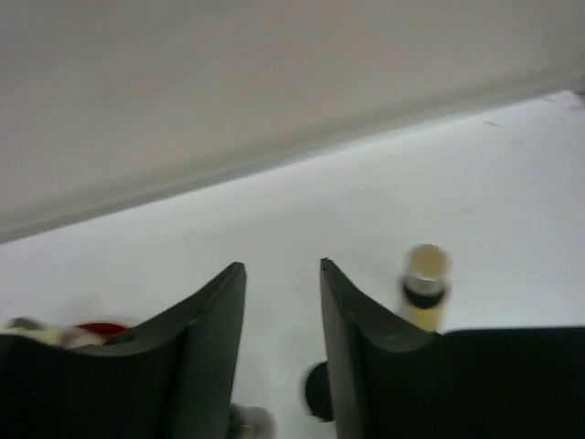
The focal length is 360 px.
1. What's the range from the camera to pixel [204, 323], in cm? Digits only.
8.5
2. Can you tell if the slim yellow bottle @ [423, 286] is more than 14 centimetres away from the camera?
yes
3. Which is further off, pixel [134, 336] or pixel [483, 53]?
pixel [483, 53]
